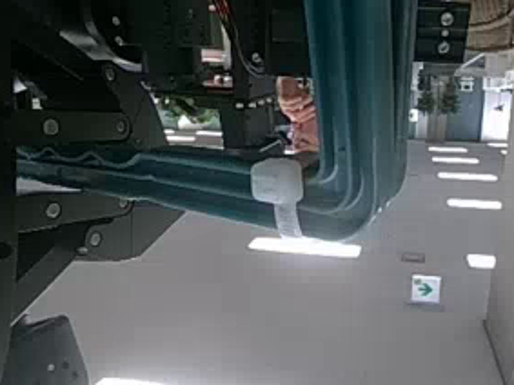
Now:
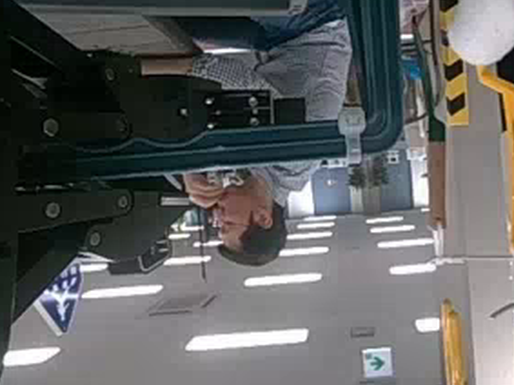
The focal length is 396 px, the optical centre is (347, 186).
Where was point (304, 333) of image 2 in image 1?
[357, 249]
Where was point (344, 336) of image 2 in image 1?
[394, 259]
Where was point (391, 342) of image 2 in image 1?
[441, 272]
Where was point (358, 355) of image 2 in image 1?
[407, 278]
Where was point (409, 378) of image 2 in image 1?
[455, 308]
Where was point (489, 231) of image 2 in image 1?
out of view
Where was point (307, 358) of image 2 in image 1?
[358, 273]
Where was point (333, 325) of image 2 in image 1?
[385, 247]
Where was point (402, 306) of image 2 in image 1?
[458, 239]
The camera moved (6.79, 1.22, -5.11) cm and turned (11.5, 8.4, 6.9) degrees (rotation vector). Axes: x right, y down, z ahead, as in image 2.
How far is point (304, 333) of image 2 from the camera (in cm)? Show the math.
Match in image 1: (357, 249)
Lens distortion: small
Corrected for the turn = (357, 249) rotated by (-11.5, -8.4, -6.9) degrees = (311, 337)
Disparity in x = 311 - 304 = 7 px, too small to triangulate
Estimated depth: about 354.1 cm
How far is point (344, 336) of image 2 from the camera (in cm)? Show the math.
Match in image 1: (394, 259)
Lens distortion: small
Corrected for the turn = (394, 259) rotated by (-11.5, -8.4, -6.9) degrees = (351, 341)
Disparity in x = 351 - 344 = 7 px, too small to triangulate
Estimated depth: about 343.7 cm
